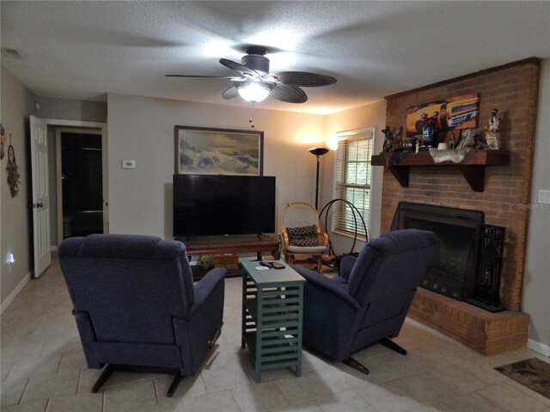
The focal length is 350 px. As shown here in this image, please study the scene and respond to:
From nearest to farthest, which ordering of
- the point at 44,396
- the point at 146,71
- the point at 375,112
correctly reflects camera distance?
the point at 44,396, the point at 146,71, the point at 375,112

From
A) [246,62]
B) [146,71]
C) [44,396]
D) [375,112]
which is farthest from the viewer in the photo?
[375,112]

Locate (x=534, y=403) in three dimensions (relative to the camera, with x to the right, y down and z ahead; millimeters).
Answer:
(1631, 1242, 2203)

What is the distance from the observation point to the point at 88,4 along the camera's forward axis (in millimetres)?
2086

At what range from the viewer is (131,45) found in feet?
8.94

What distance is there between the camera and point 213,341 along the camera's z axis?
2.68 metres

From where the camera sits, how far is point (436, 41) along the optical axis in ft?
8.28

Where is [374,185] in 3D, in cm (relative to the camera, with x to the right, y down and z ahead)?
(132, -27, 466)

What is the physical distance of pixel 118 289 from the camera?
77.1 inches

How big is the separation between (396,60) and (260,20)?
4.37 feet

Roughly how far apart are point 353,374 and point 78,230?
6099 mm

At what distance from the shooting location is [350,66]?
123 inches

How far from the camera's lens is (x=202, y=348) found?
7.63 feet

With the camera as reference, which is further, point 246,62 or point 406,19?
point 246,62

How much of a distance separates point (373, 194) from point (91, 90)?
3779 mm

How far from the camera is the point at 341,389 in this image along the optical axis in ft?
7.50

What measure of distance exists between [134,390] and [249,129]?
3778 millimetres

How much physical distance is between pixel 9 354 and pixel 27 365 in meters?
0.27

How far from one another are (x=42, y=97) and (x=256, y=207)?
3243 millimetres

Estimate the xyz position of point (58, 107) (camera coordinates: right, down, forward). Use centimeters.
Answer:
(-298, -135, 482)

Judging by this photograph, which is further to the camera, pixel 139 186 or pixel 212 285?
pixel 139 186

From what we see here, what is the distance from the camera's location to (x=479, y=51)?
8.87 feet

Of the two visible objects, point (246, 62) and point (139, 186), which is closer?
point (246, 62)
